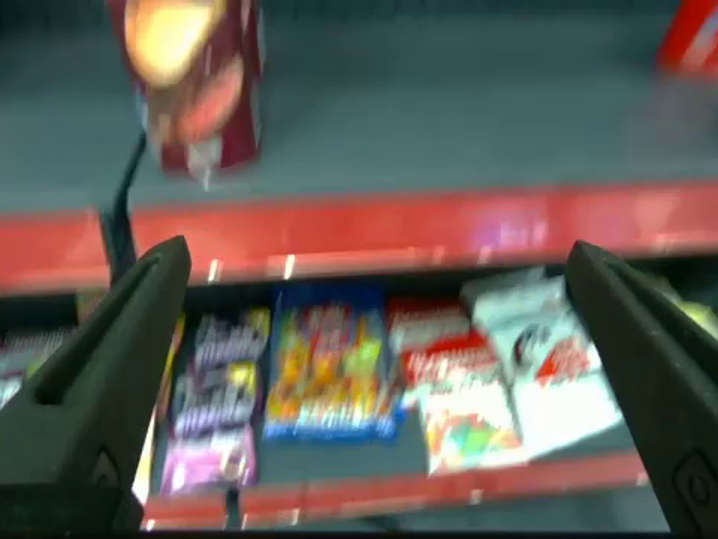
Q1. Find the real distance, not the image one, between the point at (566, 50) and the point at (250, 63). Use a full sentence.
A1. The segment joining the point at (566, 50) and the point at (250, 63) has a length of 32.2 cm.

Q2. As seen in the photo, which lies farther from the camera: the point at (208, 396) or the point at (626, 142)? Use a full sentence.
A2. Comparing how far the point at (208, 396) and the point at (626, 142) are from the camera, the farther is the point at (208, 396).

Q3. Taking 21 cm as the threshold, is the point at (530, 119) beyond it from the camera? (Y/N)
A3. Y

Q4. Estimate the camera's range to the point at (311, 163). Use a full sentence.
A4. Along the camera's viewing axis, the point at (311, 163) is 29.7 cm out.

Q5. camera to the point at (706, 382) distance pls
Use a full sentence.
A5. The estimated depth of the point at (706, 382) from the camera is 8.4 cm.

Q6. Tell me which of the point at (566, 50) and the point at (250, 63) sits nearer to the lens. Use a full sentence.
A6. For the point at (566, 50) versus the point at (250, 63), closer to the camera is the point at (250, 63).

